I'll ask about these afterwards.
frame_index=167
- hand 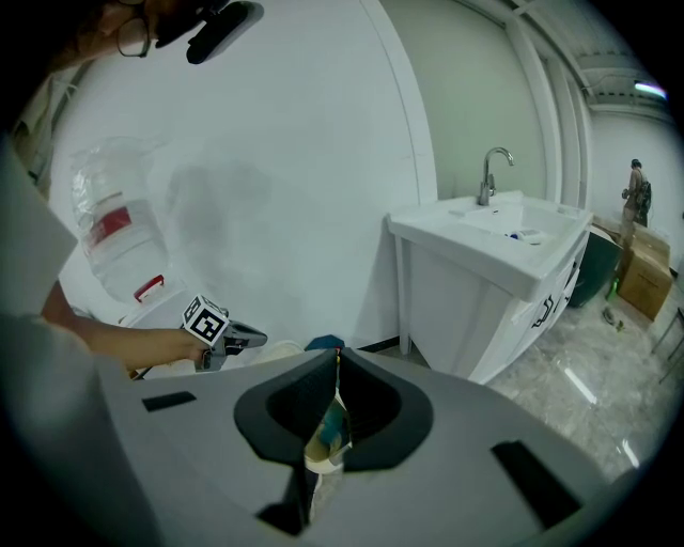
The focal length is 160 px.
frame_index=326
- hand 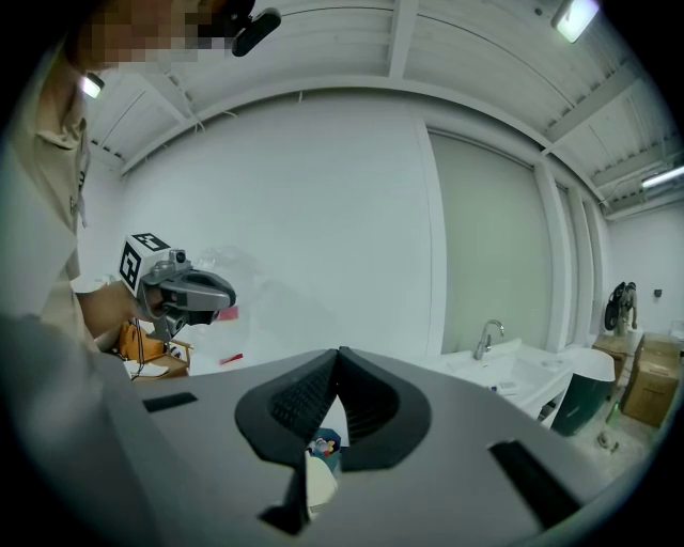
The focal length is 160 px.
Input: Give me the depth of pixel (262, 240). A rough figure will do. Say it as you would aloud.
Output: eighty-eight centimetres
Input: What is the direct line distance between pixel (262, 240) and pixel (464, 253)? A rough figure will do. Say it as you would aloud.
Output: one hundred thirty-four centimetres
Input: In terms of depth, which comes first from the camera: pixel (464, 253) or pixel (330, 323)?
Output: pixel (330, 323)
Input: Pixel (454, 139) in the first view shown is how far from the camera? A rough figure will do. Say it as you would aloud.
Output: sixty-two centimetres
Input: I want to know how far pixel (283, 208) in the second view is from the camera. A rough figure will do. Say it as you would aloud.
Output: eighty-nine centimetres
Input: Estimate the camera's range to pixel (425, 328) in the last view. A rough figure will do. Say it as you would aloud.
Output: eighty-two centimetres
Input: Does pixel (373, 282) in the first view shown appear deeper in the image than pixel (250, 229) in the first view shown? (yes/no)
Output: yes
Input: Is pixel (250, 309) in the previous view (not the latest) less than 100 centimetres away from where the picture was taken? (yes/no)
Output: yes
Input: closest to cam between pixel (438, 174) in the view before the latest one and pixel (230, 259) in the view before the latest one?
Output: pixel (230, 259) in the view before the latest one
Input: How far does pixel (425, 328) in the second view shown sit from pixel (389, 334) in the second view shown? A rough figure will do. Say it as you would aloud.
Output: twenty-one centimetres
